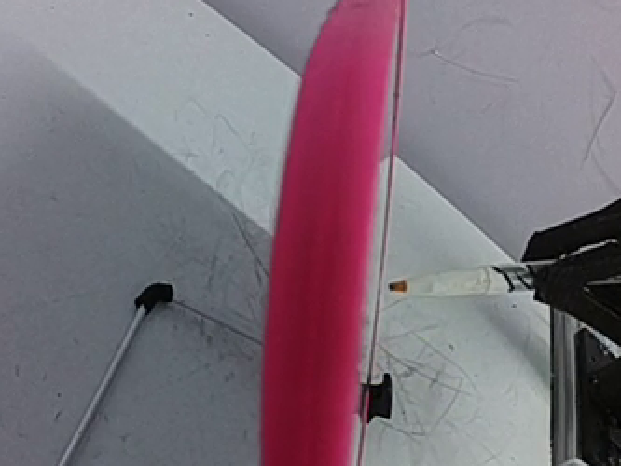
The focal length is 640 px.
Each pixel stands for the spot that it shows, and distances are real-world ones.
* **measured distance the spot at (x=571, y=235) to the spot at (x=125, y=179):** 29.8 cm
* **est. distance the spot at (x=183, y=343) to the spot at (x=586, y=161):** 51.7 cm
* **camera range to the spot at (x=586, y=161):** 67.0 cm
* **the spot at (x=426, y=86) distance from lens:** 68.6 cm
* **camera range to the spot at (x=573, y=34):** 61.2 cm
* **d(the spot at (x=109, y=420), the spot at (x=573, y=34)):** 57.9 cm
* **the spot at (x=571, y=235) z-depth:** 21.7 cm
